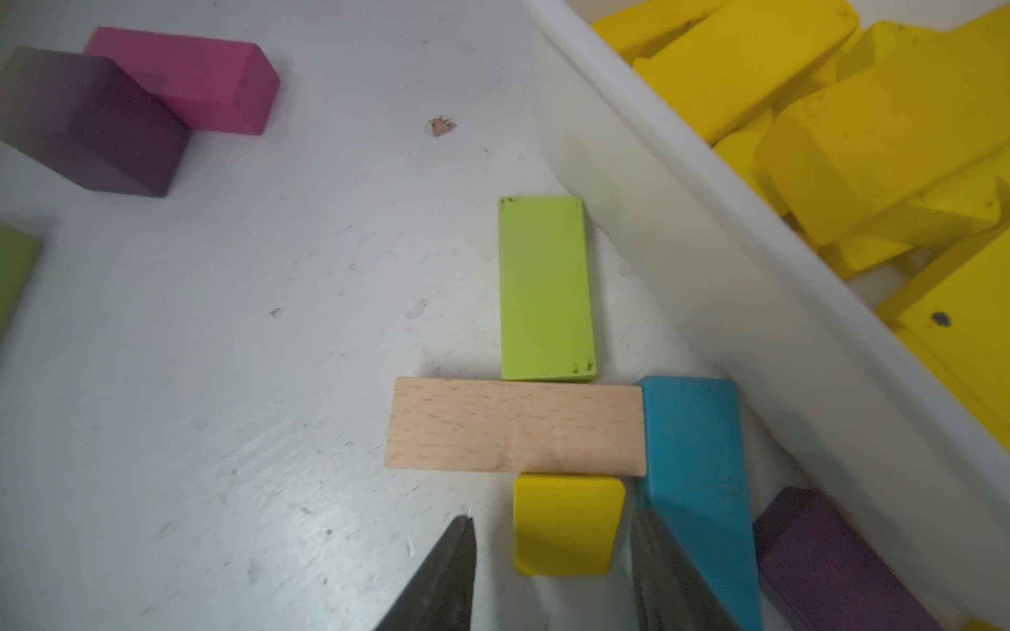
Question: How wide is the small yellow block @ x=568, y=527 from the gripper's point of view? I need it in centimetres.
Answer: around 2.7 centimetres

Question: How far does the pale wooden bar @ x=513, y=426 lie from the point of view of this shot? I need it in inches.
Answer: around 3.9 inches

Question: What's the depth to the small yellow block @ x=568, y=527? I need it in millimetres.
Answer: around 92 millimetres

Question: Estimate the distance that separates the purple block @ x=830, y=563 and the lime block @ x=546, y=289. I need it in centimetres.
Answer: around 10.1 centimetres

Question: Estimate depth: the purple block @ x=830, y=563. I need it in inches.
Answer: around 3.6 inches

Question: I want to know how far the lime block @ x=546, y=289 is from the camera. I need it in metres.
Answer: around 0.112 metres

